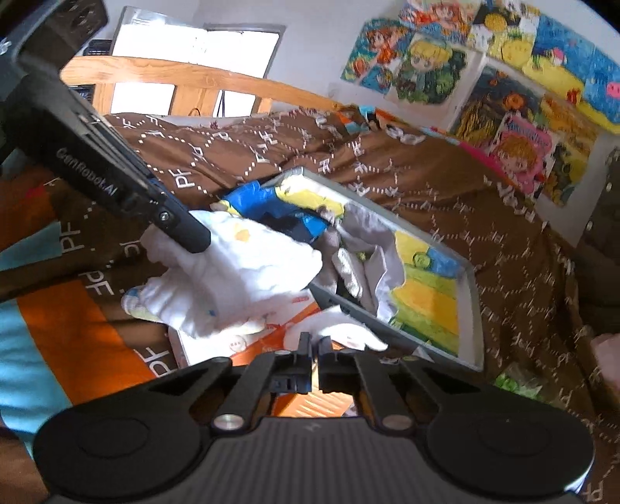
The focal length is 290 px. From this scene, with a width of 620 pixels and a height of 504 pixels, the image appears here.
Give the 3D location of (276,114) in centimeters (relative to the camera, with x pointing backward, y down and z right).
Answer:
(-67.3, -40.6, -9.7)

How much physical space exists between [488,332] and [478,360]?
101 mm

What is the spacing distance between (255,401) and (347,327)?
133 mm

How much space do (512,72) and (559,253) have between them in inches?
29.44

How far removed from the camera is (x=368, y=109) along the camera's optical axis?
930 mm

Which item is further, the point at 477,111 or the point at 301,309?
the point at 477,111

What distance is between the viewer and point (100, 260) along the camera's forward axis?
0.212 meters

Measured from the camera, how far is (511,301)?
437 mm

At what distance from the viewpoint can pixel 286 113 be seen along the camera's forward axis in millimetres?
705

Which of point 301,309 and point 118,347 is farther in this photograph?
point 301,309

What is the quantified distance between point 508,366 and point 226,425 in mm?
313

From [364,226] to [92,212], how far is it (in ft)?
1.073

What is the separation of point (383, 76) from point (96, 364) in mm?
1311

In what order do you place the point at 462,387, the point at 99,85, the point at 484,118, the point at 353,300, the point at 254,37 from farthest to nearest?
1. the point at 254,37
2. the point at 484,118
3. the point at 99,85
4. the point at 353,300
5. the point at 462,387

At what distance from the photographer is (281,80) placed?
51.27 inches

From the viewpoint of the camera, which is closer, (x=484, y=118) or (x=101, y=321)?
(x=101, y=321)

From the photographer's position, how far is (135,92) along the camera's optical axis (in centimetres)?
41.7

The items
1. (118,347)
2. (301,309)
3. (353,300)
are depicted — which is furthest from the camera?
(353,300)

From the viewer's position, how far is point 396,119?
0.966 metres

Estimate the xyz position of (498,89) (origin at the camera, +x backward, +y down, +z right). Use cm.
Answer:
(-75.4, -67.7, 69.6)

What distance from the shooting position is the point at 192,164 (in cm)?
32.7

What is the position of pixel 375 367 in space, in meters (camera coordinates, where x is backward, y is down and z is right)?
(-0.086, 0.031, 0.020)

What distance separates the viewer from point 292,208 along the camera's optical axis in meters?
0.442
